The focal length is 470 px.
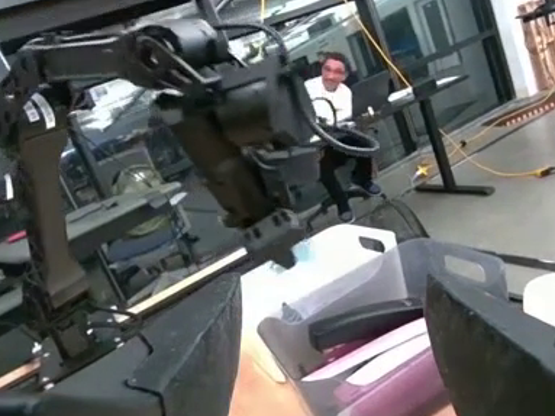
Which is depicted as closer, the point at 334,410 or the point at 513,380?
the point at 513,380

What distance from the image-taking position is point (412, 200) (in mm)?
3631

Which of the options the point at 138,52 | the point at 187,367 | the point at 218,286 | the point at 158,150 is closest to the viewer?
the point at 187,367

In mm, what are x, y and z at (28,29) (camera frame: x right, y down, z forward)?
(-1791, -1283, 3440)

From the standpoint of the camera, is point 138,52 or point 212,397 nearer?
point 212,397

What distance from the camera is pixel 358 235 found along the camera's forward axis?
0.60 meters

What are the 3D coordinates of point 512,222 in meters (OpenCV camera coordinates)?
(1.331, 0.082, 2.607)

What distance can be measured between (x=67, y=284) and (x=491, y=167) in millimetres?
3545

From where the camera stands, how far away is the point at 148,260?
11.600 feet

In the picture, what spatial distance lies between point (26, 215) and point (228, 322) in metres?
0.61

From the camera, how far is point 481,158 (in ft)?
12.74

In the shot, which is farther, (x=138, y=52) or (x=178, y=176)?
(x=178, y=176)

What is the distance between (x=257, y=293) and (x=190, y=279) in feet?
1.08

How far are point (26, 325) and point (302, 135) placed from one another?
1.872 ft

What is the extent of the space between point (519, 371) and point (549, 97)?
217.64 inches

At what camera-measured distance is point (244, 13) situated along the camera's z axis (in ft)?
13.28

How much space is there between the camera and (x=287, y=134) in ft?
1.30

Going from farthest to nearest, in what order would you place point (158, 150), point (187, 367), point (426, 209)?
point (158, 150) > point (426, 209) > point (187, 367)

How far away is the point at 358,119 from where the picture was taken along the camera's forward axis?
2.84 meters

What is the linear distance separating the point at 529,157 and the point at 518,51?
207.5cm

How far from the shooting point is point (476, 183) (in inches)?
133.29

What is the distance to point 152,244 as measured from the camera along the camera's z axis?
3.56m

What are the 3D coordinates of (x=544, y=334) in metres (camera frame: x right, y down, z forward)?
(0.042, 0.020, 0.073)
